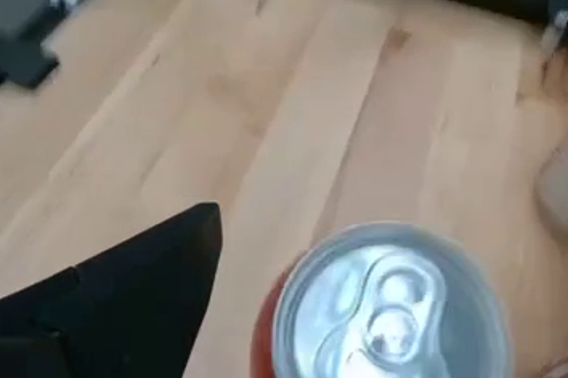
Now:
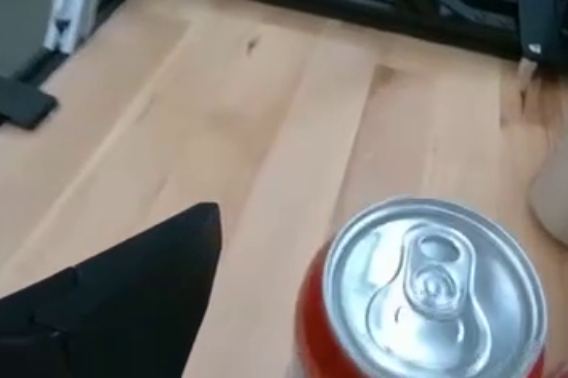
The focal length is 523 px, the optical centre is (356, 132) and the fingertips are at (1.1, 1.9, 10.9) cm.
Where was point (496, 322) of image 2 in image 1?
[456, 366]
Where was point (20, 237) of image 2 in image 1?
[16, 204]
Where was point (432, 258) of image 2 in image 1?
[395, 295]
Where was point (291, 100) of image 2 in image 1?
[295, 67]
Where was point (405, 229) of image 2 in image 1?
[372, 260]
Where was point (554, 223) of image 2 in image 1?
[560, 213]
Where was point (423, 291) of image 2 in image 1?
[379, 334]
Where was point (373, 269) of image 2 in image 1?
[331, 306]
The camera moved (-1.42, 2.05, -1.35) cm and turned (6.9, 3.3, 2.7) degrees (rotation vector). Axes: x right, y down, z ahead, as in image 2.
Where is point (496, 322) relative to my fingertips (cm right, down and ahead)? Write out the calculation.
Match in image 1: (456, 366)
Lens distortion: small
With the camera's turn undone = (456, 366) rotated by (-6.9, -3.3, -2.7) degrees = (443, 439)
Parallax in y = 439 - 322 = 117 px
Pixels from centre = 439 - 132 = 307 px
Depth = (focal length × move down - pixels from centre × move ahead) / parallax = (523 × 2.05 - 307 × (-1.35)) / 117 = (1072.15 - (-414.45)) / 117 = 1486.6 / 117 = 12.7 cm
Right of the camera = (x - centre x) × depth / focal length = (496 - 356) × 12.7 / 523 = 3.4 cm
Down from the camera = (y - centre y) × depth / focal length = (322 - 132) × 12.7 / 523 = 4.6 cm
Offset = (right, down, depth) - fingertips = (3.4, 4.6, 12.7) - (1.1, 1.9, 10.9) = (2.3, 2.7, 1.8) cm
Between the fingers? no
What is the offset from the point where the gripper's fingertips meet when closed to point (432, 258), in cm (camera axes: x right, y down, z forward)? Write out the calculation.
Match in image 1: (395, 295)
Lens distortion: small
With the camera's turn undone = (395, 295) rotated by (-6.9, -3.3, -2.7) degrees = (375, 365)
Parallax in y = 365 - 258 = 107 px
Pixels from centre = 365 - 132 = 233 px
Depth = (focal length × move down - pixels from centre × move ahead) / parallax = (523 × 2.05 - 233 × (-1.35)) / 107 = (1072.15 - (-314.55)) / 107 = 1386.7 / 107 = 13.0 cm
Right of the camera = (x - centre x) × depth / focal length = (432 - 356) × 13.0 / 523 = 1.9 cm
Down from the camera = (y - centre y) × depth / focal length = (258 - 132) × 13.0 / 523 = 3.1 cm
Offset = (right, down, depth) - fingertips = (1.9, 3.1, 13.0) - (1.1, 1.9, 10.9) = (0.8, 1.2, 2.1) cm
Between the fingers? no
